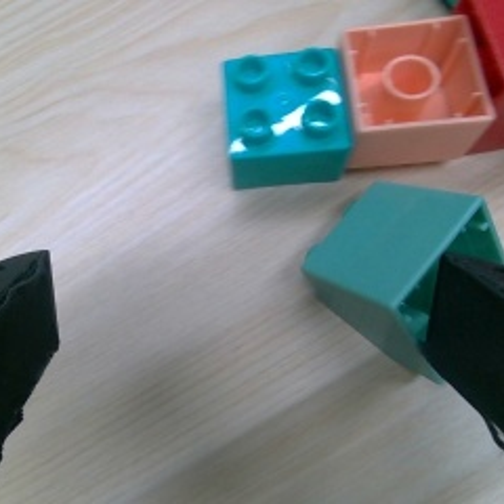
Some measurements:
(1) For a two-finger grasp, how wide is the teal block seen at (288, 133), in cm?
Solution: approximately 3 centimeters
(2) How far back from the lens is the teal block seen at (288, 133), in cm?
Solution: approximately 12 centimeters
